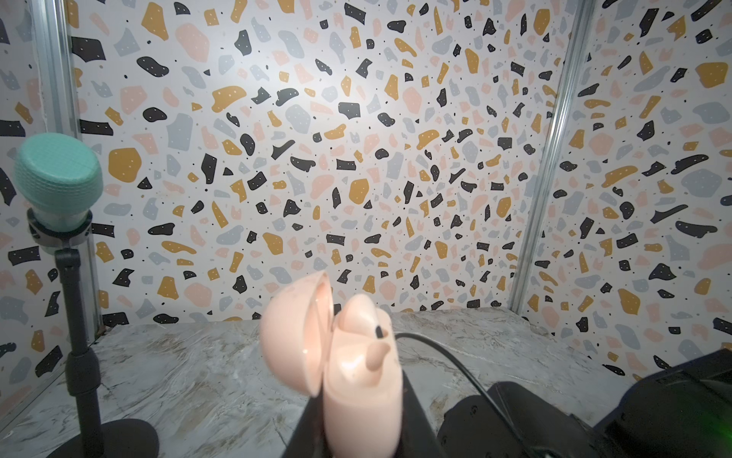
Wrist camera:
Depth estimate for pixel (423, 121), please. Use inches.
27.2 in

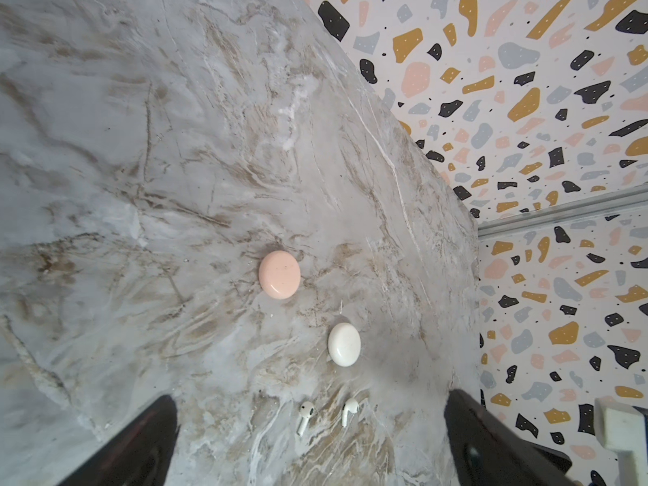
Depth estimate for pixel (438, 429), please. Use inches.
19.0 in

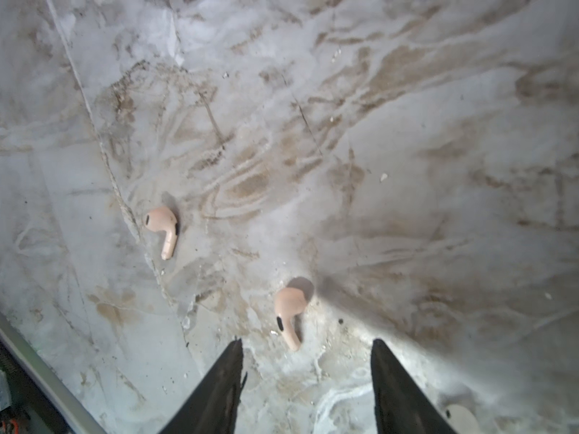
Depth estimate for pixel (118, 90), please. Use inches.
7.0 in

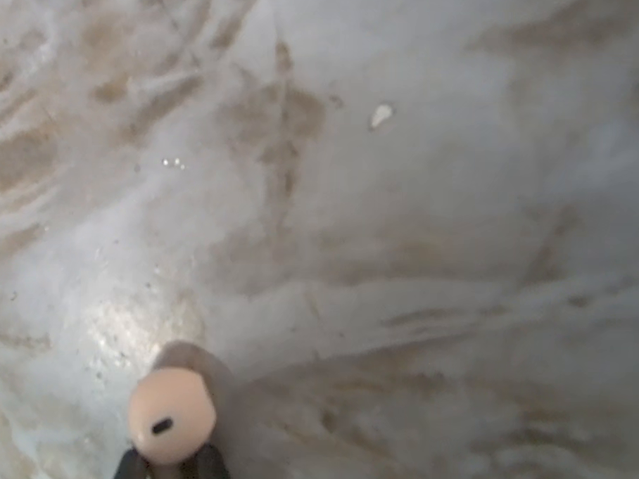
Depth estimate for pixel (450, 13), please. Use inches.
3.2 in

